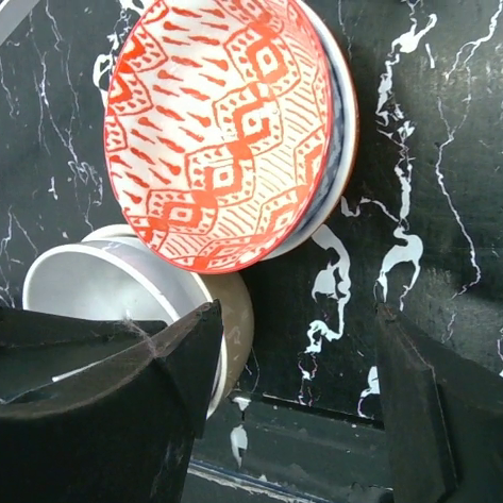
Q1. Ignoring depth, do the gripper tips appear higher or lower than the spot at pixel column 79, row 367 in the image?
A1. Higher.

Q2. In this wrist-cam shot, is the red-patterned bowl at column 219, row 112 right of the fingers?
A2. No.

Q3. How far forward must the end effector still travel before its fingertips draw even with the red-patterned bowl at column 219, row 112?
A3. Approximately 123 mm.

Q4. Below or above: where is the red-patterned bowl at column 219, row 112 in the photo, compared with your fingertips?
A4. Above.

